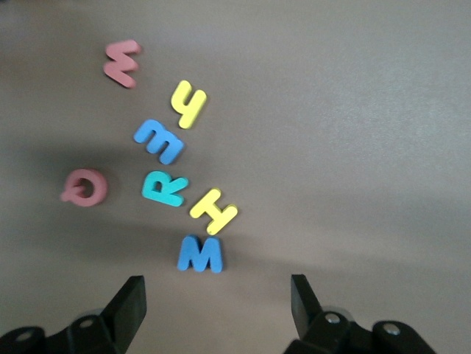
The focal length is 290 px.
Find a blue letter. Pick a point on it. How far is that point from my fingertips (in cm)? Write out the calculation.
Where the fingertips would meet: at (218, 282), depth ≈ 16.4 cm
Blue letter: at (192, 254), depth ≈ 24.4 cm
Ahead = object depth − fingertip depth = 24.4 − 16.4 = 8.0 cm
Right of the fingertips ≈ -2.8 cm
Down from the fingertips ≈ 0.6 cm
Distance = √(ahead² + right² + down²) = √(8.0² + (-2.8)² + 0.6²) = 8.5 cm
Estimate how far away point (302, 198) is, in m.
0.241
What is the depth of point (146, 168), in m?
0.242
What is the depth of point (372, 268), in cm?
24.8
